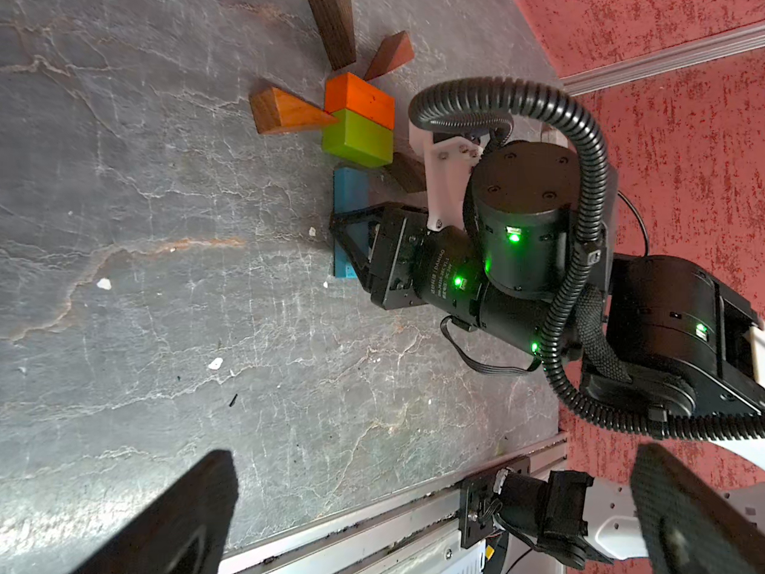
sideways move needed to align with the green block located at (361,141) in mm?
left 64 mm
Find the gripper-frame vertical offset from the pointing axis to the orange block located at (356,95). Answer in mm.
up 30 mm
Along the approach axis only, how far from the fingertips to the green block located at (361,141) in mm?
286 mm
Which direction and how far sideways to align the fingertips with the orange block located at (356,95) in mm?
left 67 mm
